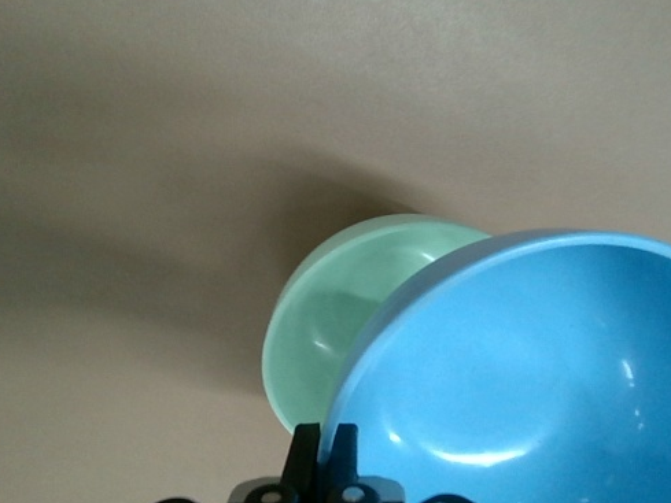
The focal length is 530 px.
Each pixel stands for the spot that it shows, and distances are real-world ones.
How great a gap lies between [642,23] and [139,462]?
35.7 centimetres

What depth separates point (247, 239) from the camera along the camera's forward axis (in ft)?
0.874

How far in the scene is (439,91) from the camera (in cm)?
25.1

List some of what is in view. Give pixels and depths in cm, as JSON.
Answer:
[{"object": "blue bowl", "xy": [561, 385], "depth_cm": 18.6}, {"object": "pale green bowl", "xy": [342, 317], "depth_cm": 26.6}]

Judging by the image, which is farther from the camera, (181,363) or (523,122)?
(181,363)

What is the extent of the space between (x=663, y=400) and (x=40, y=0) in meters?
0.274

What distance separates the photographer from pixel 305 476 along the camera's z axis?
0.131m

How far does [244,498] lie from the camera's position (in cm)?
11.8

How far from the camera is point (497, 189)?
276mm

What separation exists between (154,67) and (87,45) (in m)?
0.027

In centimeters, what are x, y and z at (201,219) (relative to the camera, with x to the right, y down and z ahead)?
(-6.4, -1.5, 25.9)

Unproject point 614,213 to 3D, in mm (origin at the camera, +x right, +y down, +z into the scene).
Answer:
(158, -22, 294)

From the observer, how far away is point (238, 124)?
0.800ft

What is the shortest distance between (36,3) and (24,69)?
0.087ft

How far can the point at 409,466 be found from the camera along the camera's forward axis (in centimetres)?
18.4

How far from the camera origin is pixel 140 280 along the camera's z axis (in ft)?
0.873

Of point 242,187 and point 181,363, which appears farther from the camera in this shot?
point 181,363

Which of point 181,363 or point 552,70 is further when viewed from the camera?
point 181,363
